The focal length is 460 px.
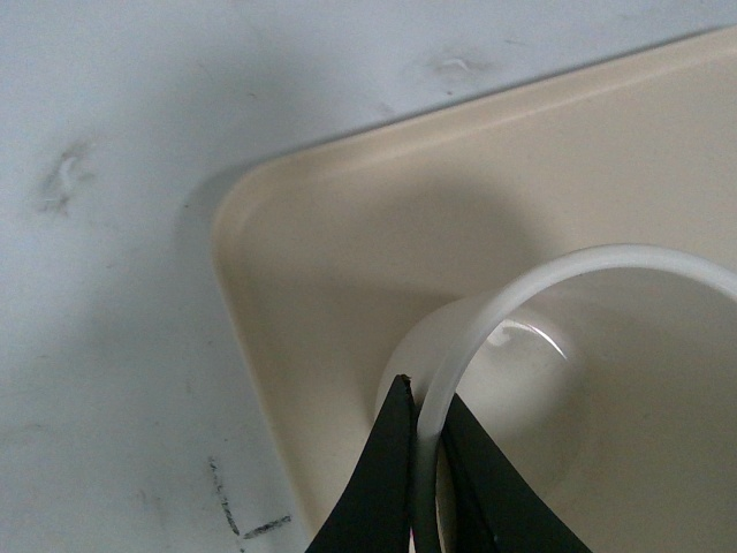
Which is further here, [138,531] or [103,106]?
[103,106]

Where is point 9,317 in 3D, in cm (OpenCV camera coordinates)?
(-12.8, 1.2, 16.2)

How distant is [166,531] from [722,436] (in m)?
0.17

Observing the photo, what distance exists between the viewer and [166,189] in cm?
18.0

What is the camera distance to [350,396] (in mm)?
171

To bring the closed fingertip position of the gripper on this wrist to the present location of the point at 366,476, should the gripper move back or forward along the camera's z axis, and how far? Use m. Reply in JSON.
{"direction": "back", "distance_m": 0.032}

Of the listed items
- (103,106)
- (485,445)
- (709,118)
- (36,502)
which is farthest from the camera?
(709,118)

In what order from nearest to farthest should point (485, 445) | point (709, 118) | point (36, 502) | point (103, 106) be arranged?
1. point (485, 445)
2. point (36, 502)
3. point (103, 106)
4. point (709, 118)

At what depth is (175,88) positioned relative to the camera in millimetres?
190

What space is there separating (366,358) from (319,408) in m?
0.03

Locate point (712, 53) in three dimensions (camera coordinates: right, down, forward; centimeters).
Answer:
(17.2, -11.5, 22.8)

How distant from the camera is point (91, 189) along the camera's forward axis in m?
0.18

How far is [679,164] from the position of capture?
21.4 centimetres

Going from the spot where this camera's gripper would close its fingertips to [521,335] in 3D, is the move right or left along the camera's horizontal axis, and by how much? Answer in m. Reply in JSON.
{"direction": "right", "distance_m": 0.049}

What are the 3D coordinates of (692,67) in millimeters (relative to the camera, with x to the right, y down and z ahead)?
(161, -107, 226)

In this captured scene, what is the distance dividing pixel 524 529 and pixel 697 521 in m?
0.09

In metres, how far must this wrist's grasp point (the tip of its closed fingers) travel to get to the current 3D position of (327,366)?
0.07

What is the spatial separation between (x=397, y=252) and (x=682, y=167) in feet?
0.48

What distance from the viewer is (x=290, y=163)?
18.0cm

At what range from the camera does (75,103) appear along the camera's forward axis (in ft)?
0.60

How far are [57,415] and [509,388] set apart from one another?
0.16 meters

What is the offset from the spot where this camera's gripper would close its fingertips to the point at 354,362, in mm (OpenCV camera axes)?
(-14, 8, 72)

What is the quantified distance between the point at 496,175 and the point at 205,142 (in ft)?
0.40

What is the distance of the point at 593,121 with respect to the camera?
212 mm

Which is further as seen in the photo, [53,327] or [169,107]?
[169,107]

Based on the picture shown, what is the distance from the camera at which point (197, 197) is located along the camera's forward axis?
0.593 feet
